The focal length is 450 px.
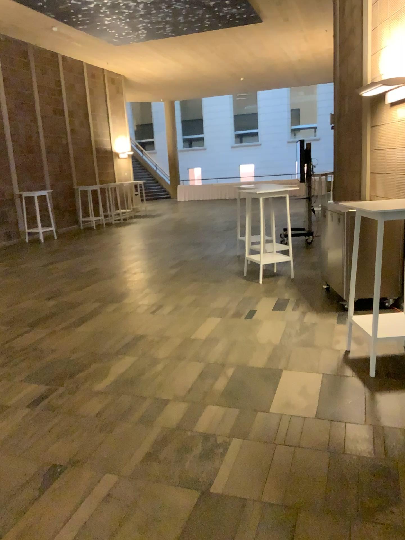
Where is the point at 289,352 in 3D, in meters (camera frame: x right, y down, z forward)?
(0.71, 0.71, 3.65)

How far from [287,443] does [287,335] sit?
1.59m

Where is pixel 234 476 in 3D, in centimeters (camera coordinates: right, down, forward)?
(16, 105, 224)

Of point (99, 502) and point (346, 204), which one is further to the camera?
point (346, 204)

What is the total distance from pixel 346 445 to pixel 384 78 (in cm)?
375

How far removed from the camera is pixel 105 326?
445 centimetres

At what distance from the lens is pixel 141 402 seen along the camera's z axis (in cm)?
299

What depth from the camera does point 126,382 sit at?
3297mm

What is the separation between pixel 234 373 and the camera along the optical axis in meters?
3.33

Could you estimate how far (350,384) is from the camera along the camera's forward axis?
3066mm

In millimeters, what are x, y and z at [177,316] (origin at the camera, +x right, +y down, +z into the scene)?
(-252, 540, 4656)

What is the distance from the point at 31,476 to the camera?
7.60 feet

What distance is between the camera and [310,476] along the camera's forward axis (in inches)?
87.0

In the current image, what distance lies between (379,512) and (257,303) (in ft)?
9.89

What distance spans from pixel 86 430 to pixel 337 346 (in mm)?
2095

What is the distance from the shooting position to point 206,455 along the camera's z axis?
2408mm

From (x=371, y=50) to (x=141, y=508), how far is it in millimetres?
4705

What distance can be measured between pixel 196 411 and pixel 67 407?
2.86ft

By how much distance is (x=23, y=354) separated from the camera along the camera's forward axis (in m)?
3.90
